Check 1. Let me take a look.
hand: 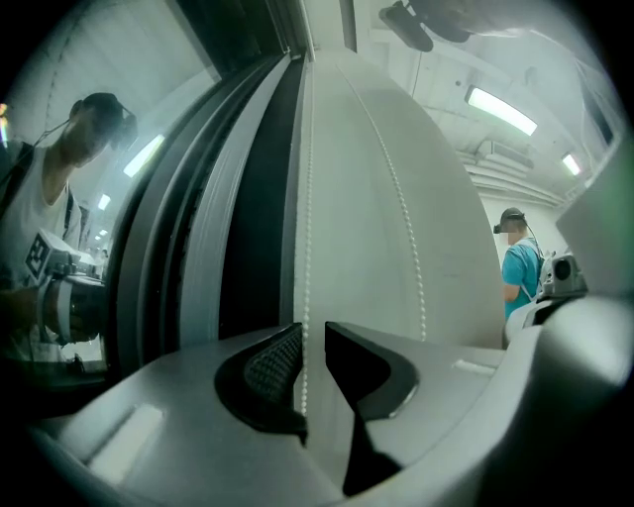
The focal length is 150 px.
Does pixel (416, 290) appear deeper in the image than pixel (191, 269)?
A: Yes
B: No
A

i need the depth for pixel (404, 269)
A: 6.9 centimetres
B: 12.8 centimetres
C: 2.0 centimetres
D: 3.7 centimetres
B

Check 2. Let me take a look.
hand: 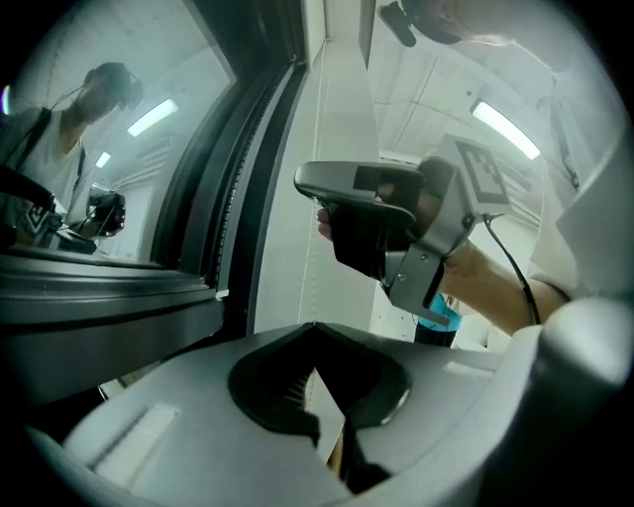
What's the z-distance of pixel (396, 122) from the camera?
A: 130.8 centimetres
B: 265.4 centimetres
A

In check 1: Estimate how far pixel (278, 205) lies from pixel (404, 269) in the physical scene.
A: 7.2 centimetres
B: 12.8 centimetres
B

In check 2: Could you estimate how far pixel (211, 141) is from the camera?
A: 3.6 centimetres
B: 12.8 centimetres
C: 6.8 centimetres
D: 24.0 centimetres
D

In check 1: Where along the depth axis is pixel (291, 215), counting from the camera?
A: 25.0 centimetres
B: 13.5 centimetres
B

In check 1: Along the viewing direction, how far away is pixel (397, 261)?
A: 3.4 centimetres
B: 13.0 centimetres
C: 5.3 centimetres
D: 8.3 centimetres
B

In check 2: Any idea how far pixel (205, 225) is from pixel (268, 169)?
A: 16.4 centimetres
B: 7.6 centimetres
A

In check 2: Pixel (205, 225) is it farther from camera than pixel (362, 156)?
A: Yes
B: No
B

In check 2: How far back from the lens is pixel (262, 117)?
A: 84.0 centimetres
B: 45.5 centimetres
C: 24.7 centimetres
C

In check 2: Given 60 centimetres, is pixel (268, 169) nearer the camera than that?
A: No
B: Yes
B

